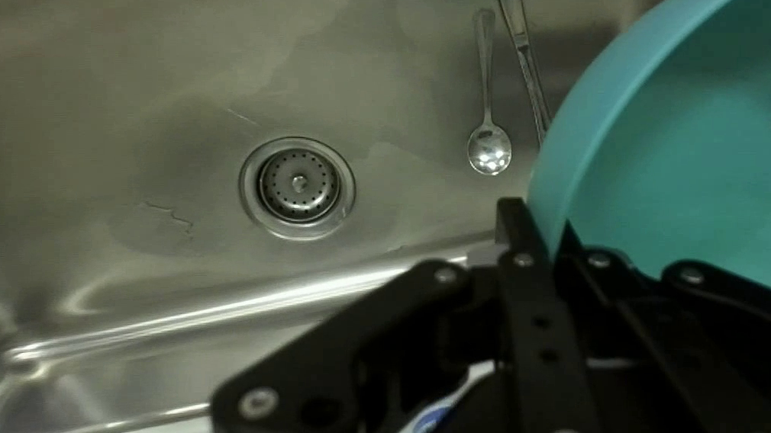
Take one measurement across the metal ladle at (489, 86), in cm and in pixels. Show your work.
Real span ≈ 15.3 cm
Edges: (489, 9), (489, 174)
Span in pixels = 174 - 9 = 165 px
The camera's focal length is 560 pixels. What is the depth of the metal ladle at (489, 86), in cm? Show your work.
Depth = focal length × real span / span in pixels = 560 × 15.3 / 165 = 51.9 cm
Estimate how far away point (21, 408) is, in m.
0.597
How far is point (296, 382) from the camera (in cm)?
8.9
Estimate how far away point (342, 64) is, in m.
0.514
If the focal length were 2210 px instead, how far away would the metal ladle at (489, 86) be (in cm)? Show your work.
Depth = focal length × real span / span in pixels = 2210 × 15.3 / 165 = 204.9 cm
